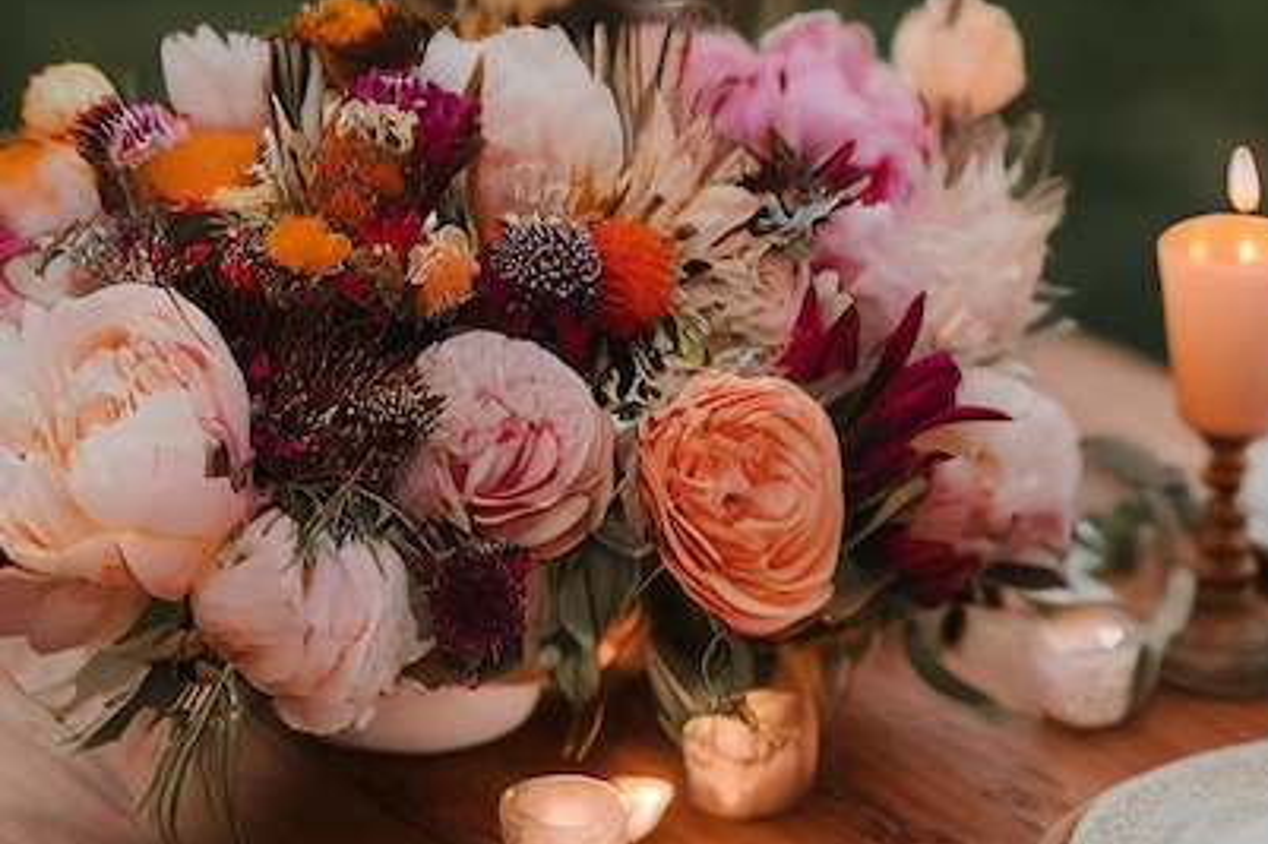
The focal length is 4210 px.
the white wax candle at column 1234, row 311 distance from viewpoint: 2.071 m
